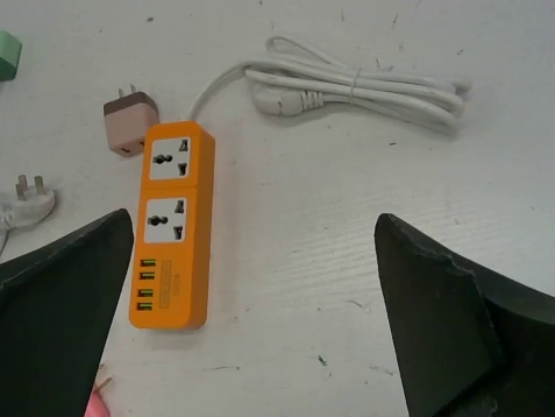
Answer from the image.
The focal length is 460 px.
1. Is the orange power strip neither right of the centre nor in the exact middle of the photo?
yes
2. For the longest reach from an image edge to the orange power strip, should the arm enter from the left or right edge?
right
